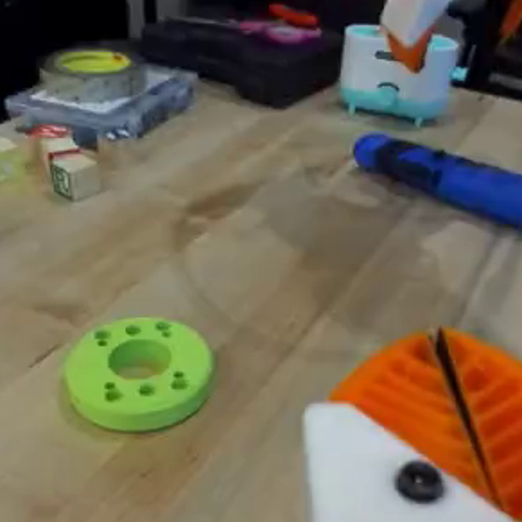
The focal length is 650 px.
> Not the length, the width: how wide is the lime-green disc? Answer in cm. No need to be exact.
9 centimetres
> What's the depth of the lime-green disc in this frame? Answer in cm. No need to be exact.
42 centimetres
